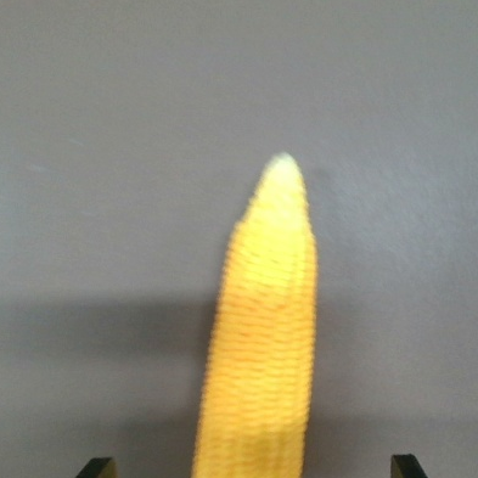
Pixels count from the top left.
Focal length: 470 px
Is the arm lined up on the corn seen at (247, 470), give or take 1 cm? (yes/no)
no

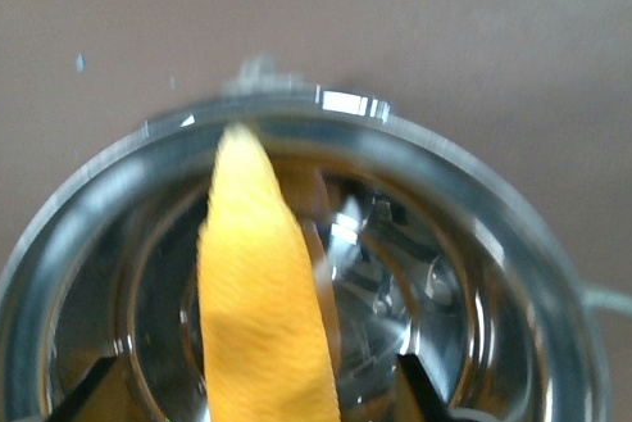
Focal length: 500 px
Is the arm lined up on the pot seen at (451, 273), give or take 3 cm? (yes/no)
no

